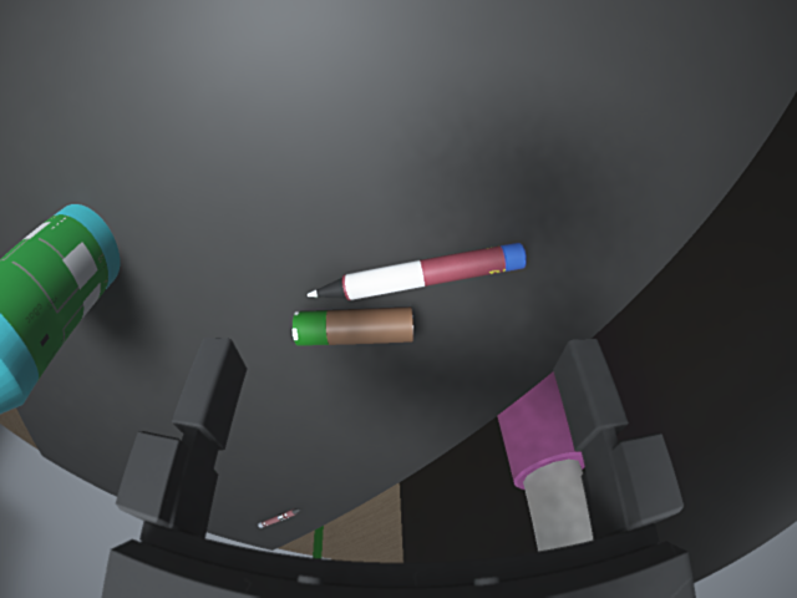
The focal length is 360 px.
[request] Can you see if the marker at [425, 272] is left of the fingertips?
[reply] nope
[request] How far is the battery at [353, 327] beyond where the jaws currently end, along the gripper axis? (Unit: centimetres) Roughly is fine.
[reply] 7 centimetres
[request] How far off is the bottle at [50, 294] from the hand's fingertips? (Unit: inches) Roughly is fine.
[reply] 7 inches
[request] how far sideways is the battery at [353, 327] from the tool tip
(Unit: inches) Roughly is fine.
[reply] left by 1 inch
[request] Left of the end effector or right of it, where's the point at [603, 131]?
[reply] right
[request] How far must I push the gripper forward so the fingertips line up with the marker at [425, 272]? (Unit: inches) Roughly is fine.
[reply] 3 inches
